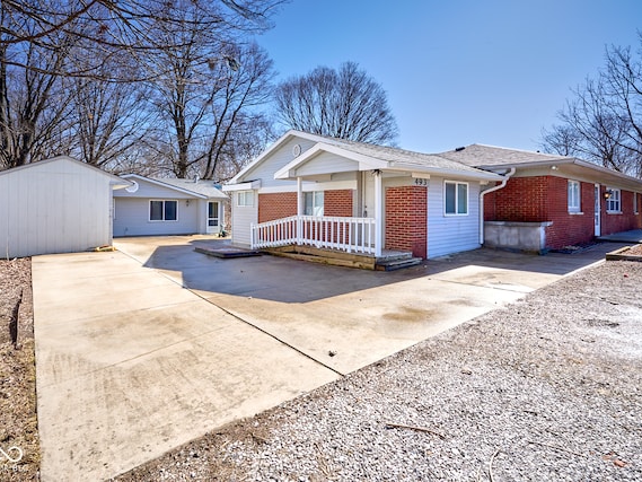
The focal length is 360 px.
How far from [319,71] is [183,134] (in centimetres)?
1298

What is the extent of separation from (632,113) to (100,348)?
28.7 m

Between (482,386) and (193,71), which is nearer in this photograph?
(482,386)

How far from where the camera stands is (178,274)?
8.55 m

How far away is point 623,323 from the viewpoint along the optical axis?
14.9 ft

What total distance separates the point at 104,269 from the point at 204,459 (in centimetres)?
886

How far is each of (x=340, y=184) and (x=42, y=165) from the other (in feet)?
32.9

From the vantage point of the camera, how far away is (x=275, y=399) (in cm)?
280

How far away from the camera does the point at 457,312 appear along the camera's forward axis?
5161mm

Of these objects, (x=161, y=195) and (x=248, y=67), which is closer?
(x=161, y=195)

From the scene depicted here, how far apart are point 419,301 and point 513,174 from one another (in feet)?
29.1

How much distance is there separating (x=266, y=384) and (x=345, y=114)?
30486 millimetres

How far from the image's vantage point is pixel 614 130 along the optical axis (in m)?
24.0

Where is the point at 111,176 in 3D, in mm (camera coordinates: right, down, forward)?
(-7997, -2458, 13808)

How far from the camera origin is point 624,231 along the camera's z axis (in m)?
19.5

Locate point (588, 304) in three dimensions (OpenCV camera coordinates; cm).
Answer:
(424, 100, 552)

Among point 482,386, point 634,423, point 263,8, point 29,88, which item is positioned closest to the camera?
point 634,423

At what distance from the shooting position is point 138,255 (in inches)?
490

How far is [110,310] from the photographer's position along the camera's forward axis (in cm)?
542

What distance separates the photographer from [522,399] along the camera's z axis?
8.93 feet

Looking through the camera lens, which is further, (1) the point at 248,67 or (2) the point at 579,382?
(1) the point at 248,67

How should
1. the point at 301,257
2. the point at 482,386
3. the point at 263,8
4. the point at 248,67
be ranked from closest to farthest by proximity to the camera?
the point at 482,386 < the point at 263,8 < the point at 301,257 < the point at 248,67

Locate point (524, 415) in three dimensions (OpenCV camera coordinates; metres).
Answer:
(1.45, 1.25, 2.50)
